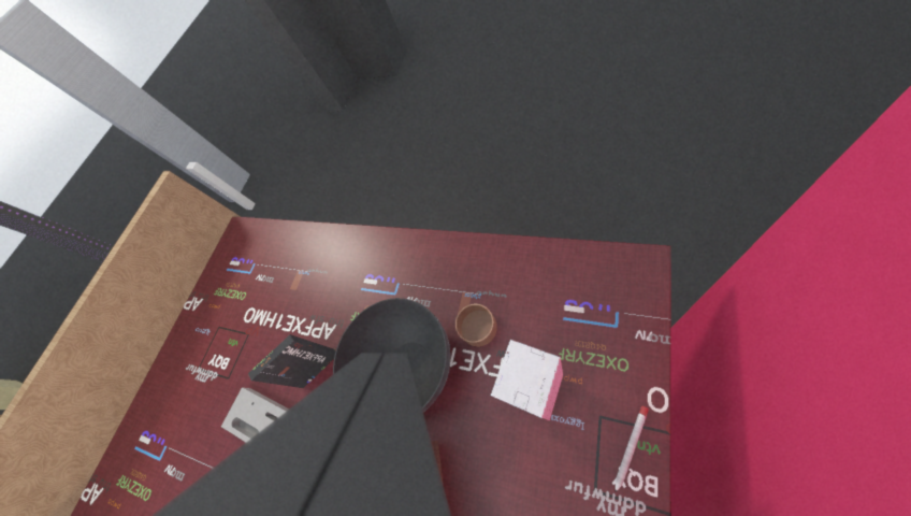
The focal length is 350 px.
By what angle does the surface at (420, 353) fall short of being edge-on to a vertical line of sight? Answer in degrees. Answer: 89°.
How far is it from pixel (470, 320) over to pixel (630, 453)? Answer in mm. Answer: 278 mm.
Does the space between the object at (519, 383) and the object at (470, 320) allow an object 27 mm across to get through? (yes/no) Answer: Yes.
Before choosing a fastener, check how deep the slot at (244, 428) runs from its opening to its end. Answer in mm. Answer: 18 mm.
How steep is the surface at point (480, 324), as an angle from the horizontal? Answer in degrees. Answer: 0°.
